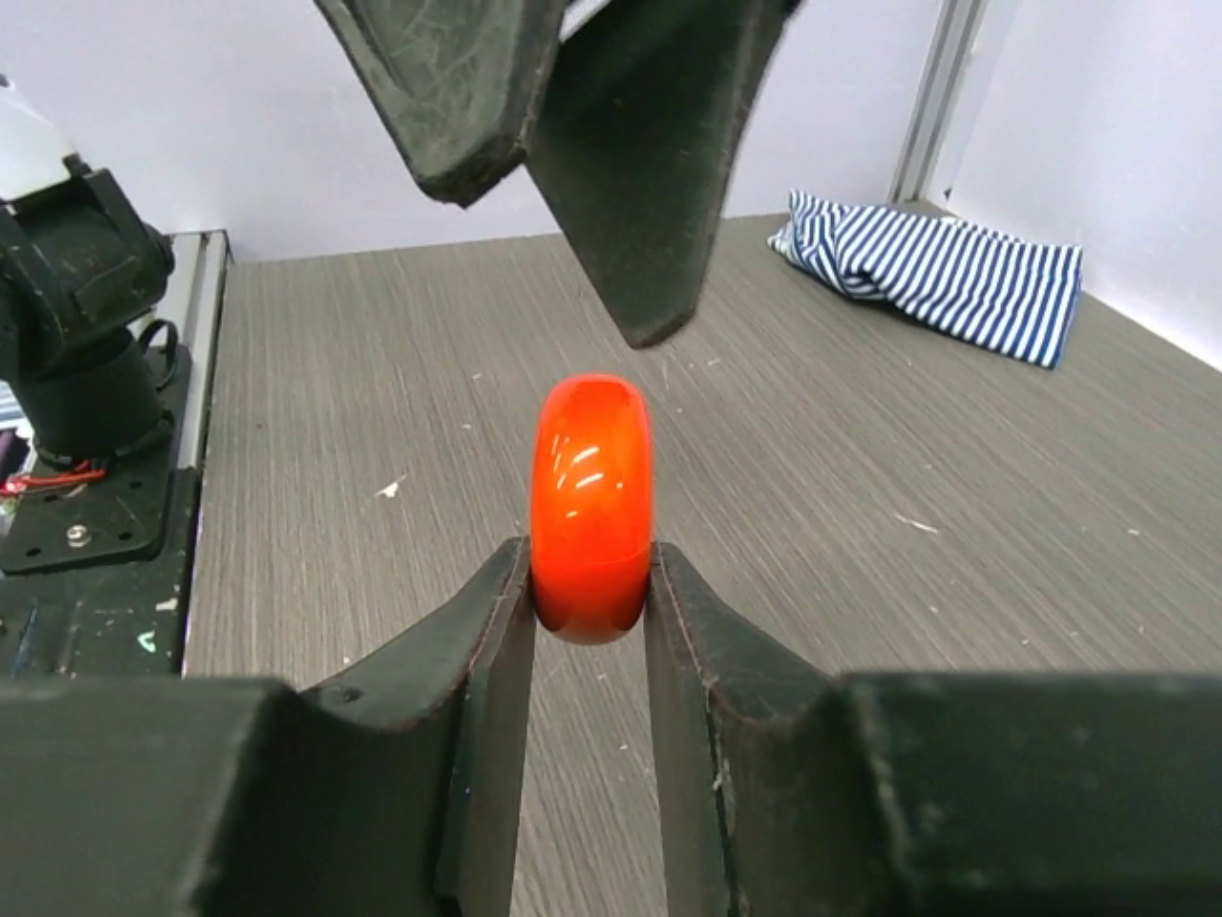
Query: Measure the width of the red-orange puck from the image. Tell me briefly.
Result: About 2.1cm, judging by the image.
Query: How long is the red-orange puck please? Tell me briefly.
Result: Roughly 4.9cm.
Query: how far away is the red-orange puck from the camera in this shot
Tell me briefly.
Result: The red-orange puck sits about 12.3cm away.
